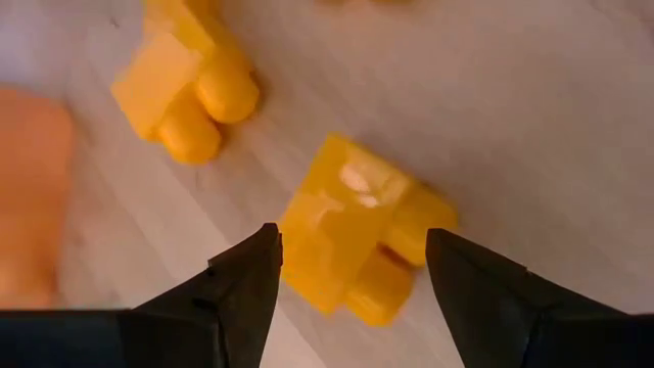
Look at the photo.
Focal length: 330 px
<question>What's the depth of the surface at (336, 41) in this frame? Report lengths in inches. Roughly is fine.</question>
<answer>Its depth is about 6 inches.</answer>
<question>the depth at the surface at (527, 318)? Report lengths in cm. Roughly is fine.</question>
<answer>6 centimeters or so.</answer>
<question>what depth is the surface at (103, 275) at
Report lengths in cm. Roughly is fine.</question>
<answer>23 centimeters, roughly.</answer>
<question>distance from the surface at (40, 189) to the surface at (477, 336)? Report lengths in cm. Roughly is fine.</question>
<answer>About 28 centimeters apart.</answer>
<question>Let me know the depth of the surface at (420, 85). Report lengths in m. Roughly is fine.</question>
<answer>I'd estimate 0.14 meters.</answer>
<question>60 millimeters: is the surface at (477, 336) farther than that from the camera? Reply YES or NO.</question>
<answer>YES</answer>
